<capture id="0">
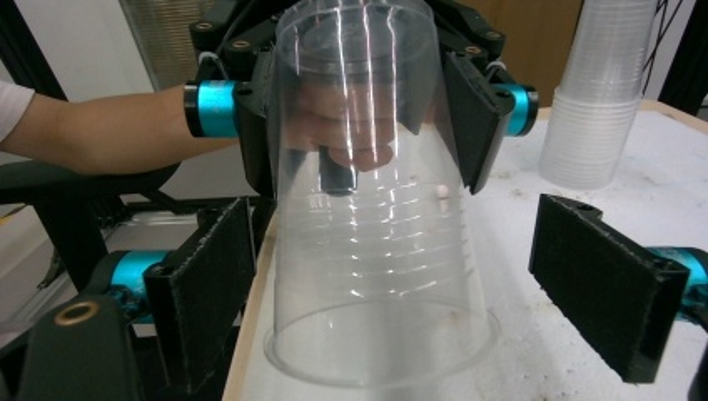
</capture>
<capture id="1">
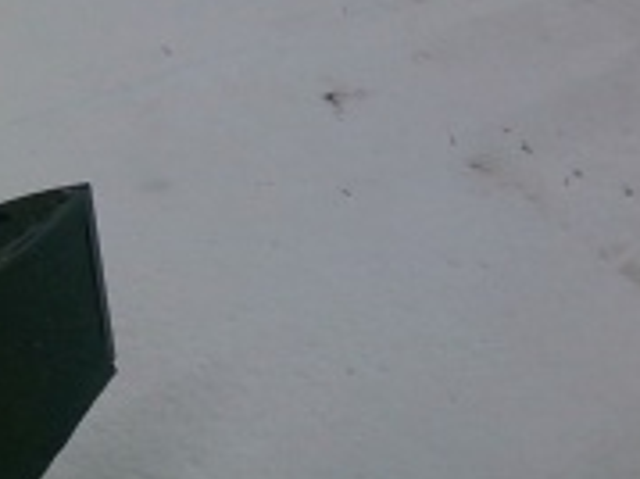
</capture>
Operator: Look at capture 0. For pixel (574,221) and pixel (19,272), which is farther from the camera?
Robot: pixel (19,272)
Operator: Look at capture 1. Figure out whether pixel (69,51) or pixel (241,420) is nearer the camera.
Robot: pixel (241,420)
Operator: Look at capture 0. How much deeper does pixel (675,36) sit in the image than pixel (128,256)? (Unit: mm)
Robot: 999 millimetres
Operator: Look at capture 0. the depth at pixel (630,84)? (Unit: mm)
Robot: 308 millimetres
